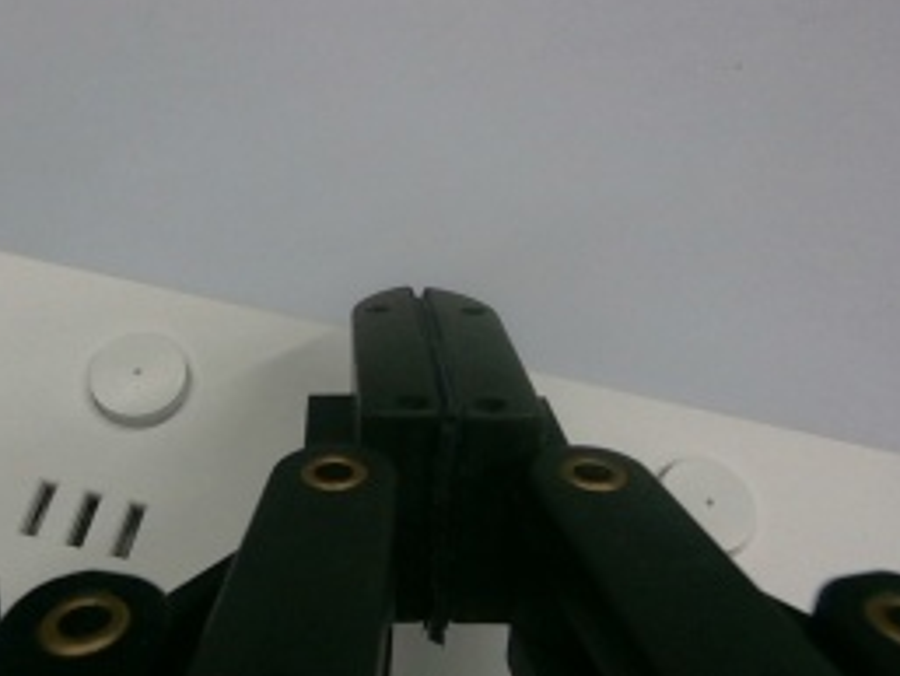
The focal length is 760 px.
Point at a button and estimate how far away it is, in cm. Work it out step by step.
Location: (138, 366)
Edge pixels: (89, 380), (187, 380)
Size in the image = 187 − 89 = 98 px
Actual size ≈ 1.4 cm
Depth = focal length × actual size / size in the image = 760 × 1.4 / 98 = 10.9 cm
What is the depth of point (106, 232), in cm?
16.9
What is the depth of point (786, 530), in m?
0.115
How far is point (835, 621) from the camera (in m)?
0.061
